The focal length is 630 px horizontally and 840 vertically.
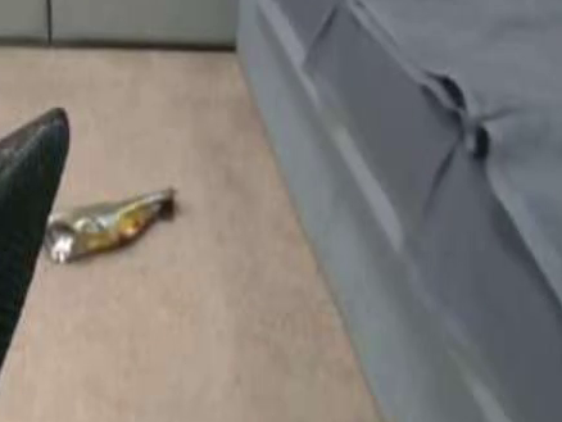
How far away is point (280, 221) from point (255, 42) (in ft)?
1.249

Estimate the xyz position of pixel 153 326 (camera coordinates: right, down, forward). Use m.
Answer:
(-0.156, 0.105, 0.797)

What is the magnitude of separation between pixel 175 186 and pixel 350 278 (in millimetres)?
390

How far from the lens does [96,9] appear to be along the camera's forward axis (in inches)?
58.03

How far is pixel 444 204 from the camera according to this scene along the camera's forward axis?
466mm

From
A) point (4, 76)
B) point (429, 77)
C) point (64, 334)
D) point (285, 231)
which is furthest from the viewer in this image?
point (4, 76)

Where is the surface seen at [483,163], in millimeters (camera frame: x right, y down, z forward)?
(139, -25, 430)

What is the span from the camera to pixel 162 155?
1.112 m

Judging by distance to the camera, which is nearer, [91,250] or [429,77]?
[429,77]

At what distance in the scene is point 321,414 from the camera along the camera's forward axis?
0.726 metres

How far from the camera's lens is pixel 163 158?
43.49 inches

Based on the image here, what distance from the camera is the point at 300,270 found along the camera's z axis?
917 millimetres

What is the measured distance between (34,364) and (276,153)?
53.3cm

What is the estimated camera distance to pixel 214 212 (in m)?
0.999

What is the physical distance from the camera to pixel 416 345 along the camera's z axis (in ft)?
1.907

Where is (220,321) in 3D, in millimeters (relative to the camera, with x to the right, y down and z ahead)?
(-76, 103, 818)

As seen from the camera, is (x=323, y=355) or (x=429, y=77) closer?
(x=429, y=77)

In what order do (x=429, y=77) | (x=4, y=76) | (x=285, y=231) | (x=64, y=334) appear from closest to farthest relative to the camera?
(x=429, y=77) < (x=64, y=334) < (x=285, y=231) < (x=4, y=76)

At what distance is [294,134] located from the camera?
0.980 m

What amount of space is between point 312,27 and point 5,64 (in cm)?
80.1

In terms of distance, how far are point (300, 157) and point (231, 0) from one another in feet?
2.280

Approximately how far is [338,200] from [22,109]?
694 millimetres

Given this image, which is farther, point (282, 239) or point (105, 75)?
point (105, 75)
